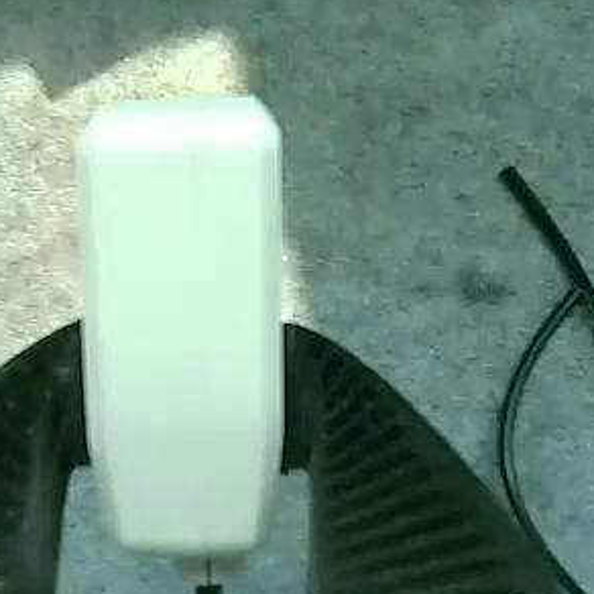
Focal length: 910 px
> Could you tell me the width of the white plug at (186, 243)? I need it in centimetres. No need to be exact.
About 2 centimetres
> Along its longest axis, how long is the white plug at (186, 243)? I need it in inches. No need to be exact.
About 2 inches
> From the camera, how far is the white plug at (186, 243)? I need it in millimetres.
About 108 millimetres
